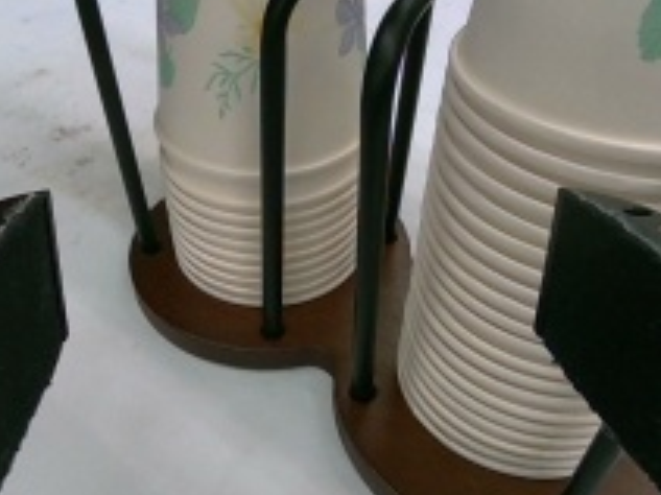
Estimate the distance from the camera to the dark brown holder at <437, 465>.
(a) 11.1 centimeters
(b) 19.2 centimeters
b
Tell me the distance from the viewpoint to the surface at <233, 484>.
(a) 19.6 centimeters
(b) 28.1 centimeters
a
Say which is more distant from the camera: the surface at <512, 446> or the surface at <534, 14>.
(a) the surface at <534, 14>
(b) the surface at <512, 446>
b
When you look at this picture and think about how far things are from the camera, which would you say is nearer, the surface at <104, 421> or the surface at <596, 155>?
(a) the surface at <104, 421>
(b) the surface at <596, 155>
b
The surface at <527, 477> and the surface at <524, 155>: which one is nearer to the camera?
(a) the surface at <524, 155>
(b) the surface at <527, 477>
a
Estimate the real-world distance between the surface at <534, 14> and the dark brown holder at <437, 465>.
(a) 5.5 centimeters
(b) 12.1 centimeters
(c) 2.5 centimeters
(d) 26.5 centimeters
b
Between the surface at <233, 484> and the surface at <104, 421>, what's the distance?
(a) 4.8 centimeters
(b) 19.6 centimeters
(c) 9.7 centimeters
a
